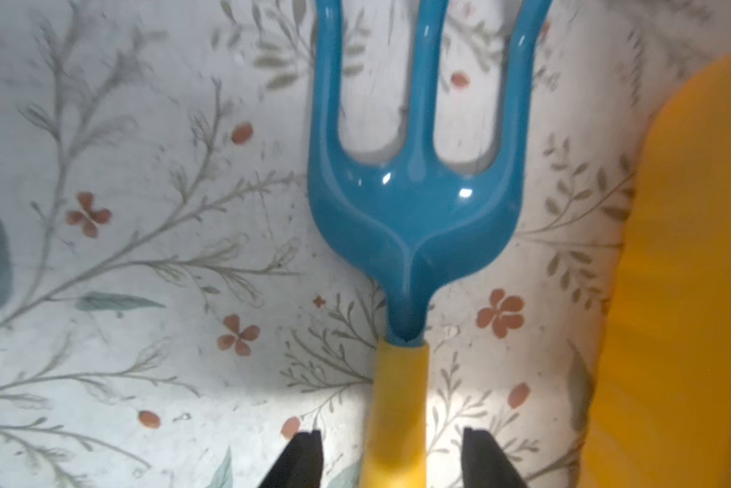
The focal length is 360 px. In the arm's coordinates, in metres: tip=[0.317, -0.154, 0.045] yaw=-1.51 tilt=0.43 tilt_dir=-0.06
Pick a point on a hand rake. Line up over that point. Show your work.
Hand rake: pixel (415, 203)
Going straight down, the gripper lands at: (384, 418)
Error right in the image ≈ 0.012 m
Error up in the image ≈ 0.061 m
Image right, in the arm's axes = (cos(yaw), sin(yaw)) = (cos(-1.51), sin(-1.51)) = (0.061, -0.998)
Image up, in the arm's axes = (-sin(yaw), cos(yaw)) = (0.998, 0.061)
Move = error right × image right + error up × image up = 0.012 × (0.061, -0.998) + 0.061 × (0.998, 0.061) = (0.062, -0.008) m
Target = tip + move = (0.317, -0.154) + (0.062, -0.008) = (0.379, -0.162) m
Length of the move = √(0.062² + (-0.008)²) = 0.063 m
Lined up to begin with (within 0.02 m)? 0.063 ≥ 0.02, so no
